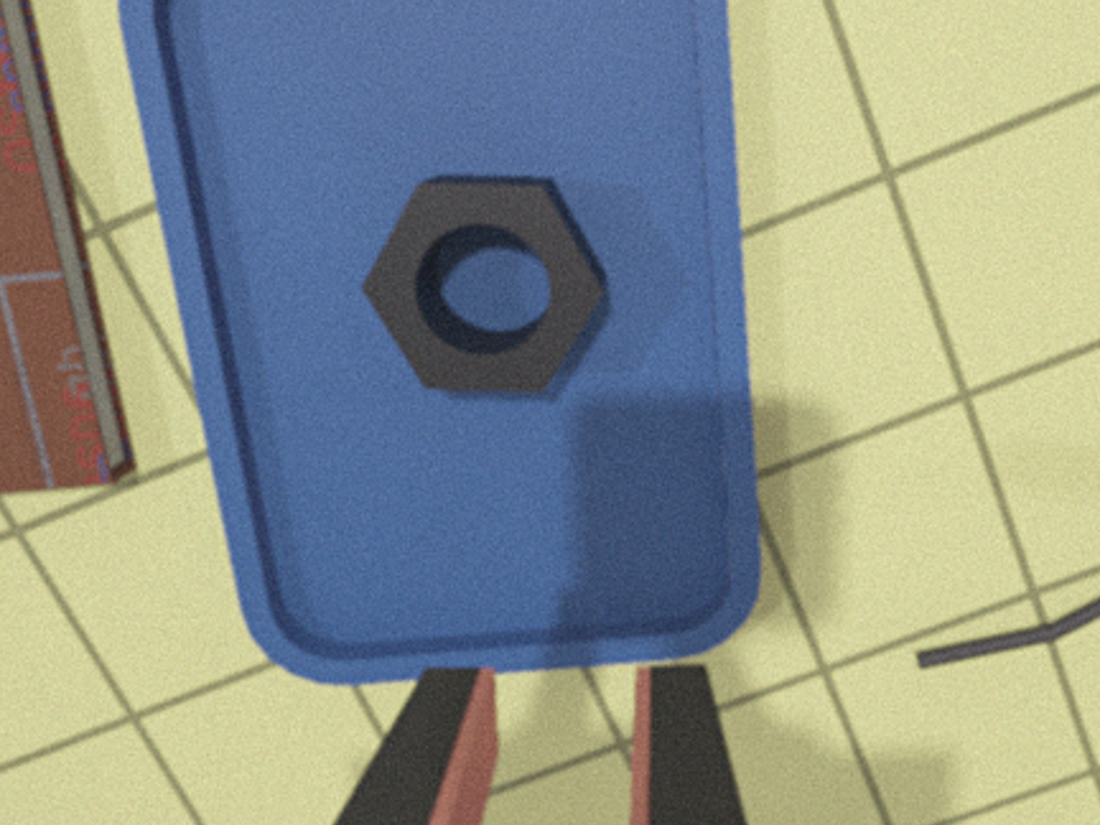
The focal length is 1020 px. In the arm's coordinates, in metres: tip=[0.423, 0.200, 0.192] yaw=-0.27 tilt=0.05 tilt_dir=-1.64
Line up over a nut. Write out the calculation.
Nut: pixel (457, 339)
Where the gripper would land: (605, 400)
Offset right in the image: about -0.027 m
Offset up in the image: about 0.018 m
Image right, in the arm's axes = (cos(yaw), sin(yaw)) = (cos(-0.27), sin(-0.27)) = (0.964, -0.267)
Image up, in the arm's axes = (-sin(yaw), cos(yaw)) = (0.267, 0.964)
Move = offset right * image right + offset up * image up = -0.027 * (0.964, -0.267) + 0.018 * (0.267, 0.964) = (-0.021, 0.025) m
Target = tip + move = (0.423, 0.200) + (-0.021, 0.025) = (0.402, 0.225) m
Length of the move = sqrt((-0.021)^2 + 0.025^2) = 0.033 m
Lined up before the move (within 0.02 m)? 0.033 >= 0.02, so no
